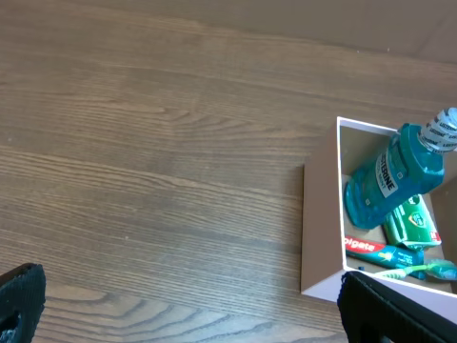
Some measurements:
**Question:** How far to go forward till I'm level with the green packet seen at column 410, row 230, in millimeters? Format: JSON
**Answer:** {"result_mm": 234}

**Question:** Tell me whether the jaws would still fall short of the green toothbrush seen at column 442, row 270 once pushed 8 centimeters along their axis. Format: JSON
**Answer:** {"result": true}

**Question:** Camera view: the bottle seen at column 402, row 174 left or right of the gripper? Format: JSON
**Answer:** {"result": "right"}

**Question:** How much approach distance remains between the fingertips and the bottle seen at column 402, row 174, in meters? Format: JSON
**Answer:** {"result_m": 0.210}

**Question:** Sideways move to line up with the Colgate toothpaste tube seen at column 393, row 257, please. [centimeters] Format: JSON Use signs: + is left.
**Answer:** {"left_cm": -24.3}

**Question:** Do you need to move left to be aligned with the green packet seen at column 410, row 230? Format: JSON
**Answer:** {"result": false}

